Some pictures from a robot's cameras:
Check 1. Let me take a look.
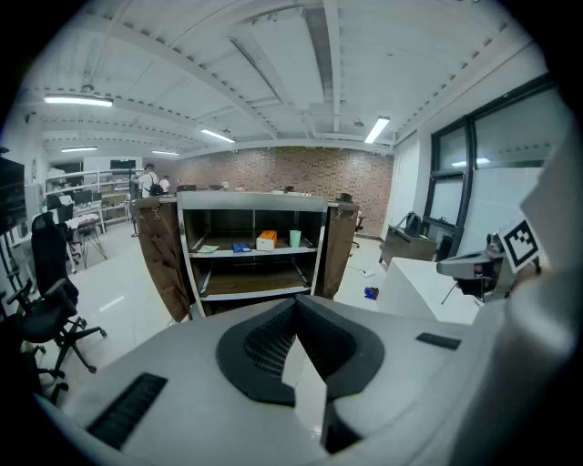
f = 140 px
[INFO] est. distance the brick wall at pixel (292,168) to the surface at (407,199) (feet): 10
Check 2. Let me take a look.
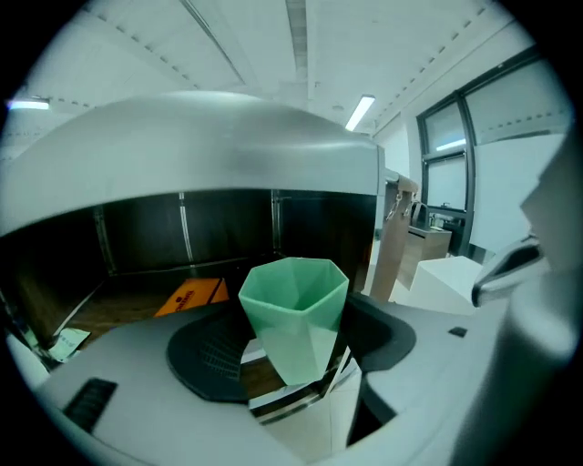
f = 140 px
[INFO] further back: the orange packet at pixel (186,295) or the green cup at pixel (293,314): orange packet
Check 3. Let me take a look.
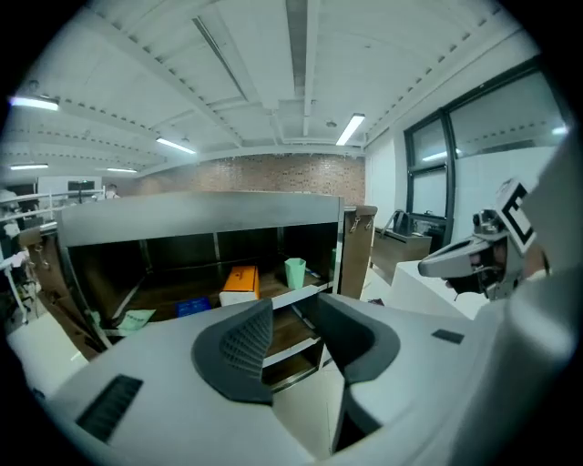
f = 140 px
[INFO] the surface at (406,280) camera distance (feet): 3
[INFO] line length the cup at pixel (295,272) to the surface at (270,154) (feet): 12
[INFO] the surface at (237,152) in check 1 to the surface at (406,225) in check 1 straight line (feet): 16
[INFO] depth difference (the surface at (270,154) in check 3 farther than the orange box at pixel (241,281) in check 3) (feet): 10
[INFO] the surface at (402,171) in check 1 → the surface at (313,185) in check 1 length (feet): 8
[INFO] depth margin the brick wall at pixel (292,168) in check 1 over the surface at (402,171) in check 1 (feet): 4
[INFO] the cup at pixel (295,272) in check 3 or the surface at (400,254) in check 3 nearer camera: cup at pixel (295,272) in check 3
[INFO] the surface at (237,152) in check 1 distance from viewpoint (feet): 13
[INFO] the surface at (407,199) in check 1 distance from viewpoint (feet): 8
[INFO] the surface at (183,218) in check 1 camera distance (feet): 2
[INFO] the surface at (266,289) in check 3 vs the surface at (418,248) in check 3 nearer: surface at (266,289) in check 3
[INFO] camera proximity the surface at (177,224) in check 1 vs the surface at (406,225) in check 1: surface at (177,224) in check 1
